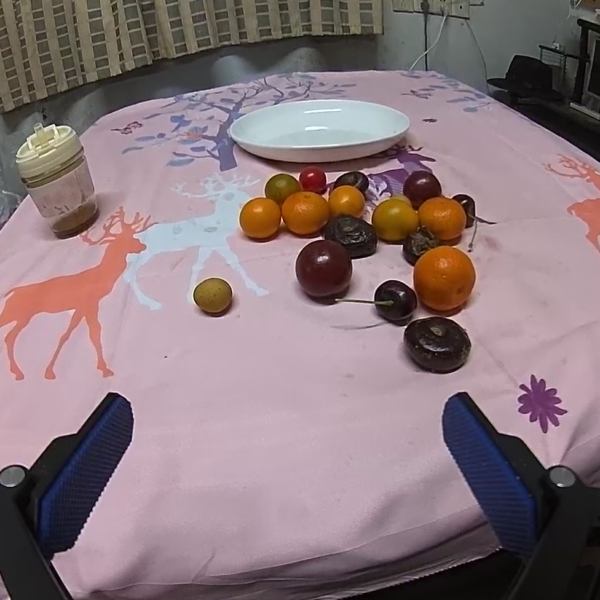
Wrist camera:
A person stands in front of the camera, facing it. Which of their hands, right or left, is nearer to the lidded plastic jar? -> Right
A puck slides from the lidded plastic jar horizontally toward the right border of the image. Will it go over the image's central vertical line? -> Yes
